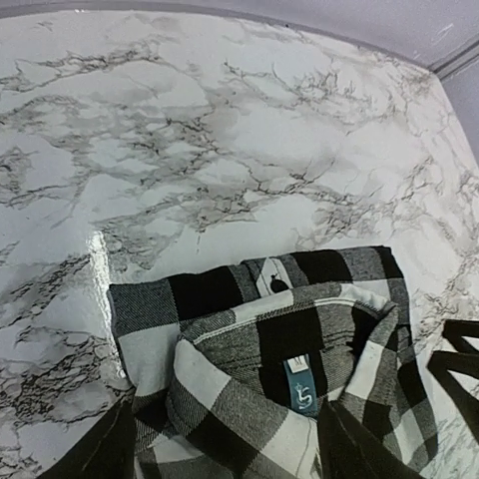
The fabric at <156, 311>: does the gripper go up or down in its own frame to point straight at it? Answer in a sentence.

For pointing at the fabric at <156, 311>, the required vertical shift in the end effector's frame is down.

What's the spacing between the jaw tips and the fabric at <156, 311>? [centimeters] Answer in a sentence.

The gap from the gripper tips to the fabric at <156, 311> is around 9.6 centimeters.

